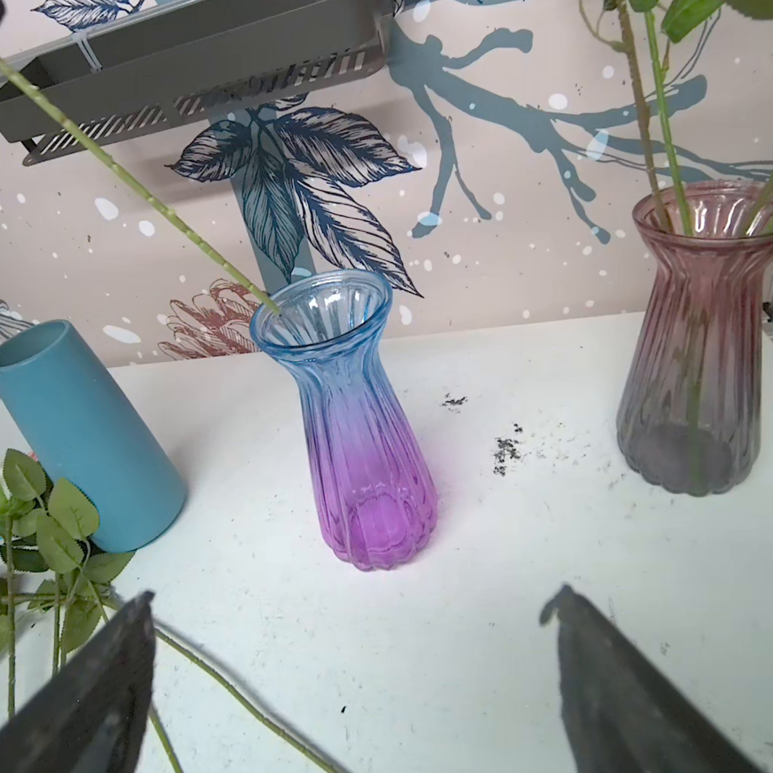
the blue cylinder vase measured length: 221 millimetres
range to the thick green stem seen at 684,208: 339 millimetres
